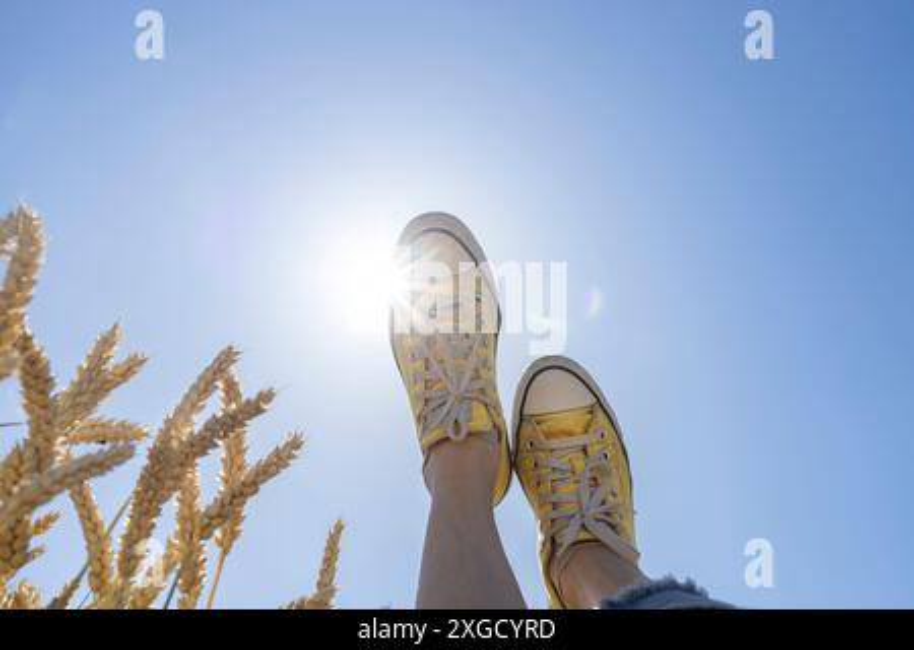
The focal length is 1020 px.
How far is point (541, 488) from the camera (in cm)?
79.2
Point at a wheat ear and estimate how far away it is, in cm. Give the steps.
Position in the image: (173, 474)
Opposite edges: (118, 573), (263, 391)
Size in the image = √((263 - 118)² + (573 - 391)²) = 233 px
Physical size ≈ 7.6 cm
Distance = focal length · physical size / size in the image = 1020 · 7.6 / 233 = 33.3 cm
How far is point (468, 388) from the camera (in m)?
0.791
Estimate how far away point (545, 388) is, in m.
0.861
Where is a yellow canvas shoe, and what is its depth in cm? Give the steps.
Position in the image: (449, 338)
Opposite edges: (429, 214), (494, 502)
Size in the image = √((494 - 429)² + (502 - 214)²) = 295 px
Physical size ≈ 25.3 cm
Distance = focal length · physical size / size in the image = 1020 · 25.3 / 295 = 87.5 cm
